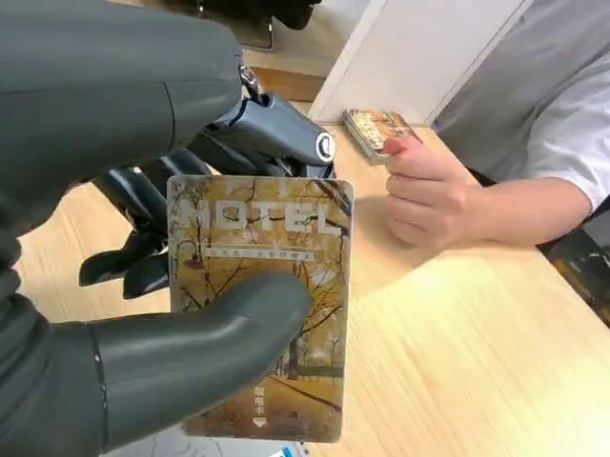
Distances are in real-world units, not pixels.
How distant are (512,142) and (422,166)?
13.36 inches

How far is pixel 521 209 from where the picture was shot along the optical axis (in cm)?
38.0

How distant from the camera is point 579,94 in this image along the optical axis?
451mm

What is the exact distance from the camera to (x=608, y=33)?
452 millimetres

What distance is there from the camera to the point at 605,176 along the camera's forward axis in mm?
415

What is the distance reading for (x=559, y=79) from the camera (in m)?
0.491

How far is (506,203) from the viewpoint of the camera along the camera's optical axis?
14.59 inches

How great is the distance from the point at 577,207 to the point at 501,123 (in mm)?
185

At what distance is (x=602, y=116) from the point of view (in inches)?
16.58

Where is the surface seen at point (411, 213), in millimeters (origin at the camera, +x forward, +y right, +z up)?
(298, 77, 11)

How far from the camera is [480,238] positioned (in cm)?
37.6

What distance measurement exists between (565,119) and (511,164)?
115mm

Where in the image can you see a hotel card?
[261,255]

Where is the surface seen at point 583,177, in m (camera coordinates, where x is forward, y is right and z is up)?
(0.418, 0.286, 0.052)

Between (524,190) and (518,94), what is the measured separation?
19.6cm
